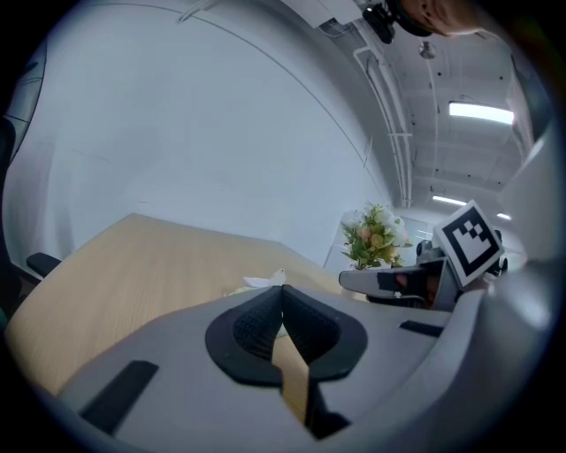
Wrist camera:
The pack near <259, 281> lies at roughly twenty-nine centimetres from the camera.
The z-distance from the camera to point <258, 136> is seventy-six centimetres.
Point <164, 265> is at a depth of twenty-seven centimetres.
